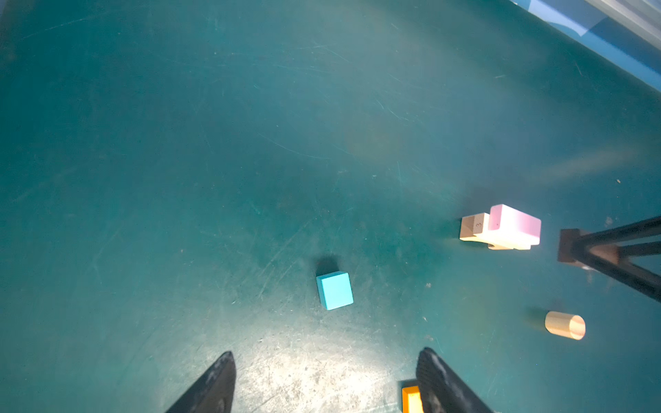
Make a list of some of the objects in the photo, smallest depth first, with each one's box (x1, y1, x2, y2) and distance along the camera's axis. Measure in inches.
1. light blue cube: [316, 271, 354, 310], 9.4 in
2. pink block: [488, 204, 541, 245], 10.4 in
3. wooden cylinder: [545, 311, 586, 340], 12.2 in

